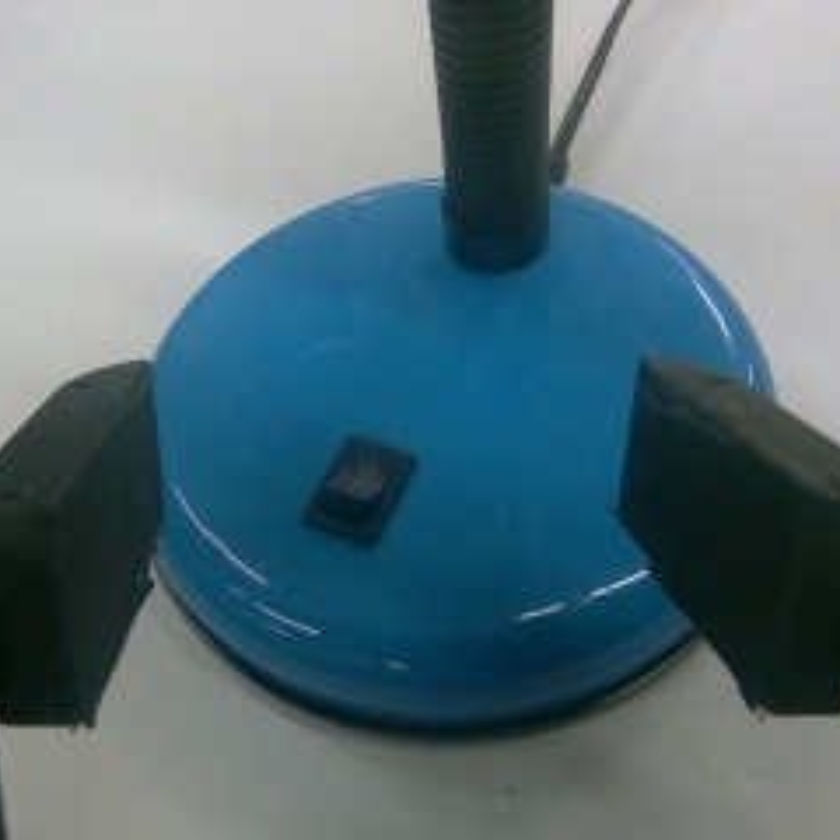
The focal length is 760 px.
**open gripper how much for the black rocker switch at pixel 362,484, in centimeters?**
1.5

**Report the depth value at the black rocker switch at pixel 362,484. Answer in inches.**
5.7

